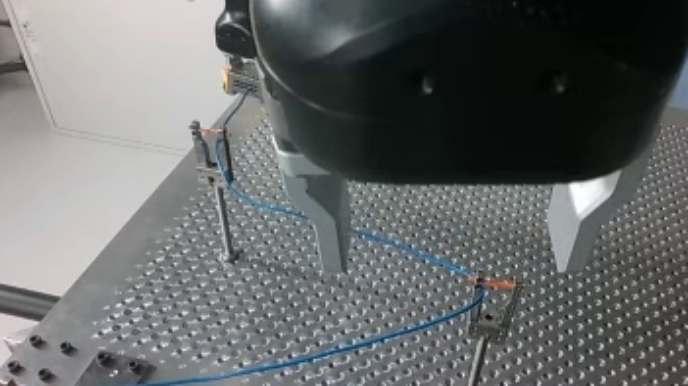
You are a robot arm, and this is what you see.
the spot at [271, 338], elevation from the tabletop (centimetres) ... 0
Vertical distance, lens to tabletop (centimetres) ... 47
